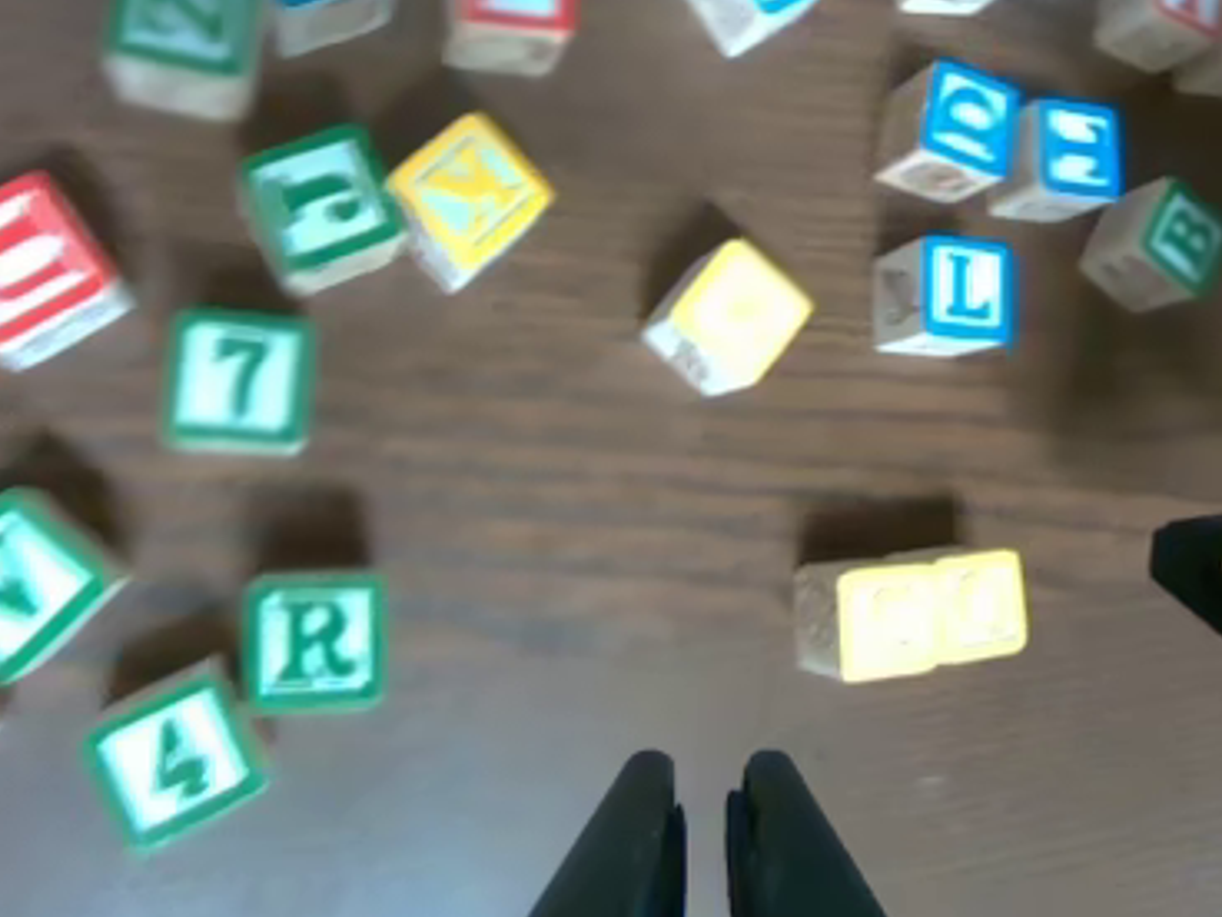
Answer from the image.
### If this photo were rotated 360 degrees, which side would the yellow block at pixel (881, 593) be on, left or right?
Right

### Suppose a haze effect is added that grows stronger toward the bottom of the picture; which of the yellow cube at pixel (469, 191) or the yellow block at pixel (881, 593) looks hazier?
The yellow block

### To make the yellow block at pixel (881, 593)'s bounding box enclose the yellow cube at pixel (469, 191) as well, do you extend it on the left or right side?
Left

